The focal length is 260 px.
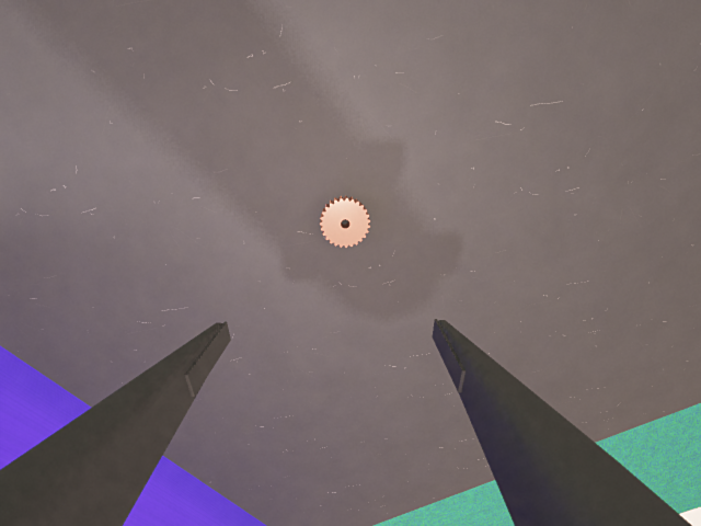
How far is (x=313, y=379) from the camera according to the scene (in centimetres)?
37.7

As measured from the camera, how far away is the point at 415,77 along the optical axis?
0.238 metres

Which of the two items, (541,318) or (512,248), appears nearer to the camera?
(512,248)

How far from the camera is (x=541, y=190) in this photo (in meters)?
0.290

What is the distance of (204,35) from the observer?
21.5cm

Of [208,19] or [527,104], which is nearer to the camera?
[208,19]

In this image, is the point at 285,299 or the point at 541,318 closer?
the point at 285,299

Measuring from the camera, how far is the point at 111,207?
26.3 centimetres

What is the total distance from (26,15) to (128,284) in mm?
238

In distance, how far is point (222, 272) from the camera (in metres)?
0.300

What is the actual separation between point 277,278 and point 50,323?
0.278 m

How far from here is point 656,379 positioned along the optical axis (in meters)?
0.437

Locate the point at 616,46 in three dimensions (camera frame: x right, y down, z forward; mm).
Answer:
(249, -203, 241)

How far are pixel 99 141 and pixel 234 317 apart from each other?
0.219 m

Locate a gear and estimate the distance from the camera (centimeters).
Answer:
(344, 230), 27.2 centimeters

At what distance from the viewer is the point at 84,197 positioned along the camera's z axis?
25.7cm

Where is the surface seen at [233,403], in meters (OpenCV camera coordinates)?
(-0.174, 0.210, 0.384)

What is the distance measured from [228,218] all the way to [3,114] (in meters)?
0.198
